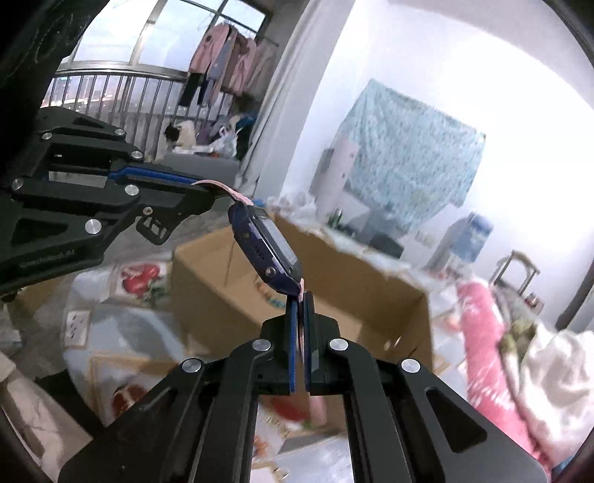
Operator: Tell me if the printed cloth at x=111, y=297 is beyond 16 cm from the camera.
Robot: Yes.
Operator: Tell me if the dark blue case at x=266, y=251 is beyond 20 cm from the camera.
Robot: No.
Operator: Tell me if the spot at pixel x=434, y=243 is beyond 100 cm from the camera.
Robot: Yes.
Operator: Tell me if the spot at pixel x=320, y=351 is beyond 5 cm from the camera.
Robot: Yes.
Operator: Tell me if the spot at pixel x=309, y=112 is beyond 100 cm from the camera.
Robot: Yes.
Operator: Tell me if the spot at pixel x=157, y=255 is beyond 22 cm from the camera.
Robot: Yes.
